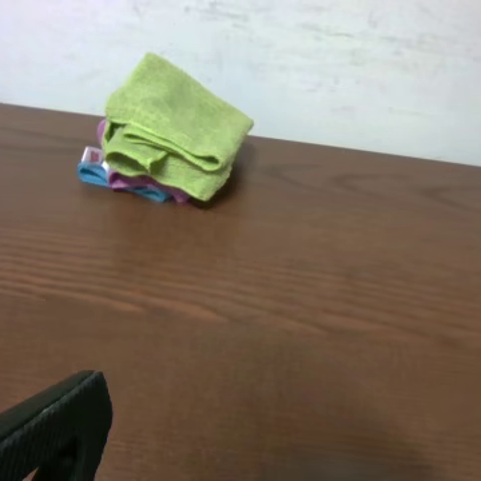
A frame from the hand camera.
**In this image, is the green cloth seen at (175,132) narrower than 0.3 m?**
yes

